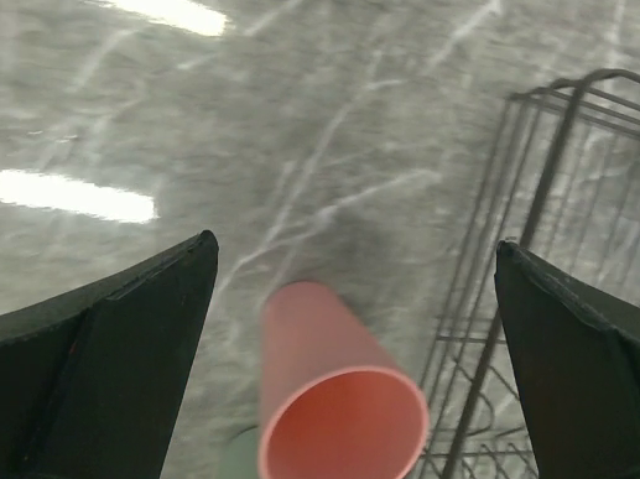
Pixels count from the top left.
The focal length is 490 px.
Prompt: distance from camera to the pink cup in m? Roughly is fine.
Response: 0.29 m

